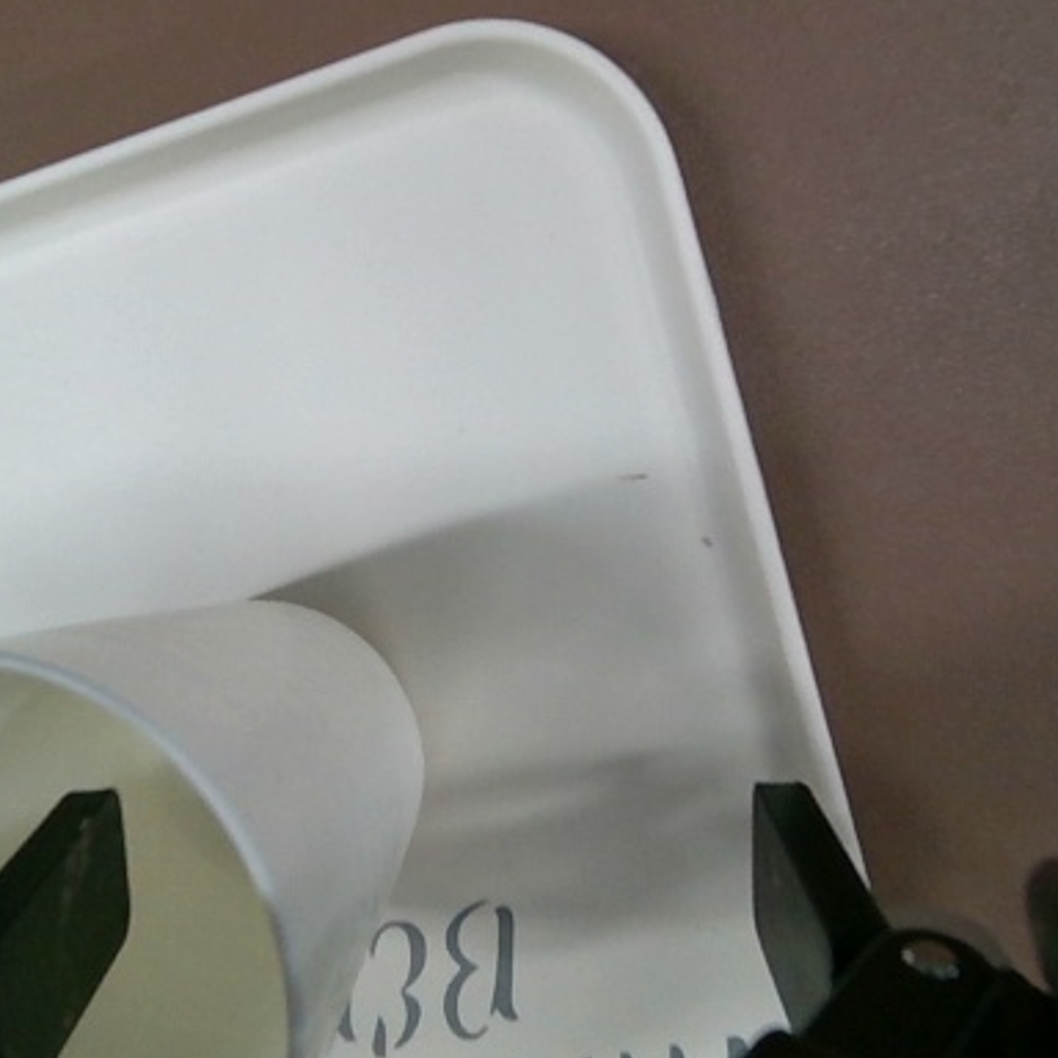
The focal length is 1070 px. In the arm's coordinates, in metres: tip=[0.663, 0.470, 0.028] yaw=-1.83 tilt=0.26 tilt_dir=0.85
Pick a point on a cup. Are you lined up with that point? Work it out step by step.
Cup: at (213, 756)
Where the gripper would land: (437, 803)
Gap right in the picture ≈ -0.013 m
Gap up in the picture ≈ 0.021 m
Picture right, in the arm's axes = (cos(yaw), sin(yaw)) = (cos(-1.83), sin(-1.83)) = (-0.256, -0.967)
Picture up, in the arm's axes = (-sin(yaw), cos(yaw)) = (0.967, -0.256)
Move = gap right × picture right + gap up × picture up = -0.013 × (-0.256, -0.967) + 0.021 × (0.967, -0.256) = (0.024, 0.007) m
Goal = tip + move = (0.663, 0.470) + (0.024, 0.007) = (0.687, 0.477) m
Length of the move = √(0.024² + 0.007²) = 0.025 m
Lined up (within 0.02 m)? 0.025 ≥ 0.02, so no
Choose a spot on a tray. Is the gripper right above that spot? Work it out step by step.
Tray: at (312, 329)
Where the gripper would land: (437, 803)
Gap right in the picture ≈ -0.030 m
Gap up in the picture ≈ 0.076 m
Picture right, in the arm's axes = (cos(yaw), sin(yaw)) = (cos(-1.83), sin(-1.83)) = (-0.256, -0.967)
Picture up, in the arm's axes = (-sin(yaw), cos(yaw)) = (0.967, -0.256)
Move = gap right × picture right + gap up × picture up = -0.030 × (-0.256, -0.967) + 0.076 × (0.967, -0.256) = (0.081, 0.010) m
Goal = tip + move = (0.663, 0.470) + (0.081, 0.010) = (0.744, 0.480) m
Length of the move = √(0.081² + 0.010²) = 0.082 m
Lined up (within 0.02 m)? 0.082 ≥ 0.02, so no
